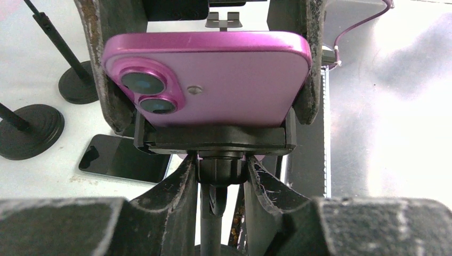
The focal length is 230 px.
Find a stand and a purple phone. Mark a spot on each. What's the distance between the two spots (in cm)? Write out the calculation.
Stand: pixel (32, 125), depth ≈ 40.8 cm
Purple phone: pixel (198, 78), depth ≈ 8.1 cm
Difference in the image plane ≈ 34.2 cm
Depth difference = 40.8 - 8.1 = 32.7 cm
Total distance = √(difference in the image plane² + depth difference²) = √(34.2² + 32.7²) = 47.3 cm
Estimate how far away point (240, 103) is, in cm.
9.6
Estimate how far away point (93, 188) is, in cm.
36.3
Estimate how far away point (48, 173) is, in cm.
37.8
